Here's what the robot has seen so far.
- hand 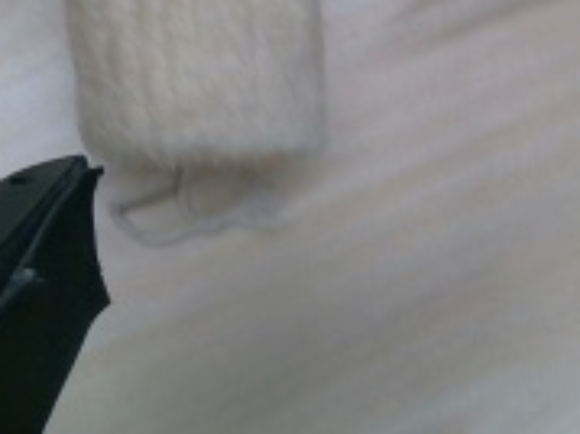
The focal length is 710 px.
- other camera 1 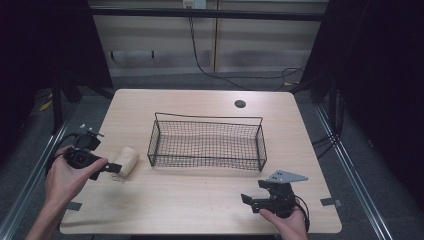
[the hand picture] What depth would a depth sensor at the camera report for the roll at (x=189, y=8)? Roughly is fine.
6 inches

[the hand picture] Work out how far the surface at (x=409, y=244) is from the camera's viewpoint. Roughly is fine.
9 inches

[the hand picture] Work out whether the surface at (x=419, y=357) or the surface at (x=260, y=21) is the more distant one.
The surface at (x=419, y=357)

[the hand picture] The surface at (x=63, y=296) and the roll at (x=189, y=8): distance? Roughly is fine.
3 inches

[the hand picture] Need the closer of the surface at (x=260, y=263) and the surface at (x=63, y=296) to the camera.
The surface at (x=63, y=296)

